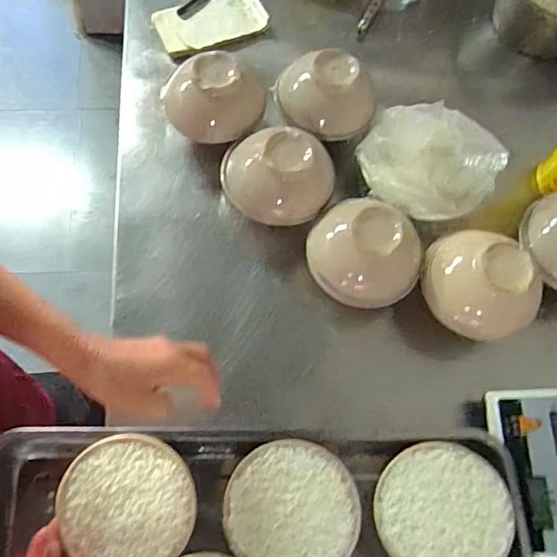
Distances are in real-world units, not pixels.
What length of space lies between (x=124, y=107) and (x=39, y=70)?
4.695 feet

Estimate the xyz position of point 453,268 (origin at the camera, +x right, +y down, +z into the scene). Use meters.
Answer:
(0.215, -0.010, 0.675)

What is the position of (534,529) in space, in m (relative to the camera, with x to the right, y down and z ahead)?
(0.277, 0.279, 0.581)

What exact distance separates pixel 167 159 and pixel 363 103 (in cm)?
29.2

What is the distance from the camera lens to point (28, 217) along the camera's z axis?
1589mm

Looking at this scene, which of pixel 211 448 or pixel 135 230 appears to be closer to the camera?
pixel 211 448

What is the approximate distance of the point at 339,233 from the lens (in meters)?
0.665

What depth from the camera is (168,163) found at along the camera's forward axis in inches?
29.39

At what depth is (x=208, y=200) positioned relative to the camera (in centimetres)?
72.9

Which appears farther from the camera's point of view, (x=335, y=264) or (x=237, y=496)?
(x=335, y=264)

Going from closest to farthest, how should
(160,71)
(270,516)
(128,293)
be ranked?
(270,516)
(128,293)
(160,71)

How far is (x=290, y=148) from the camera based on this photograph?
648 millimetres

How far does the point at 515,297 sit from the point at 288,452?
0.336m

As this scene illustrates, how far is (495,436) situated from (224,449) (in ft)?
1.038

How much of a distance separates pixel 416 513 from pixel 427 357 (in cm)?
23.6

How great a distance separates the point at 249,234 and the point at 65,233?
3.630 feet

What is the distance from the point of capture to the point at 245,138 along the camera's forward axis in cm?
69.4

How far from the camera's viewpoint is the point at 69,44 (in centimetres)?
193.8

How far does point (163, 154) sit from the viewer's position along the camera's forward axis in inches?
29.62

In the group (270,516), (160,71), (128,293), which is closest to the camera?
(270,516)

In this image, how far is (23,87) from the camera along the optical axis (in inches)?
73.26

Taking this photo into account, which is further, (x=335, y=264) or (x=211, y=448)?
(x=335, y=264)

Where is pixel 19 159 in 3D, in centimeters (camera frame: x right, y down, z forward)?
(-94.4, -43.0, 173.0)
